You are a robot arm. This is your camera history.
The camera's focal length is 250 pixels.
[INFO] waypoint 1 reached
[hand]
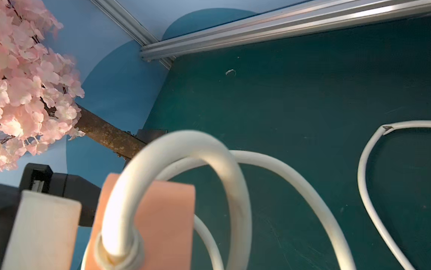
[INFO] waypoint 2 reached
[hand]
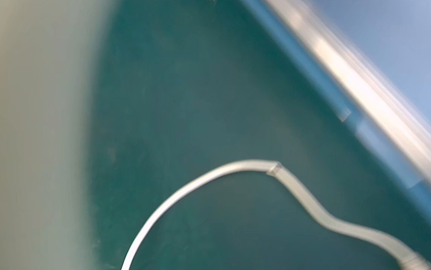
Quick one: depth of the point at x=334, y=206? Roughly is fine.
17 inches
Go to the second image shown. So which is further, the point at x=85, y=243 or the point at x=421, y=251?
the point at x=421, y=251
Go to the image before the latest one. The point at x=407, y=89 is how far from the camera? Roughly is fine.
15 inches
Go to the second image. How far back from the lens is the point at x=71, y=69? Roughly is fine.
14 inches
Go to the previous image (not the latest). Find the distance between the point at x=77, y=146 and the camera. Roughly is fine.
27 inches
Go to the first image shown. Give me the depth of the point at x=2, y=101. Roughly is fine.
14 inches
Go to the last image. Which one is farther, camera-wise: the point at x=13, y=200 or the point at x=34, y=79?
the point at x=34, y=79
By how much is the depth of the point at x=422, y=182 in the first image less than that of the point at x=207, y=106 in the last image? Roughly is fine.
4 inches
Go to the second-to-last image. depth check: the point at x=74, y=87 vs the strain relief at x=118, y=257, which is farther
the point at x=74, y=87
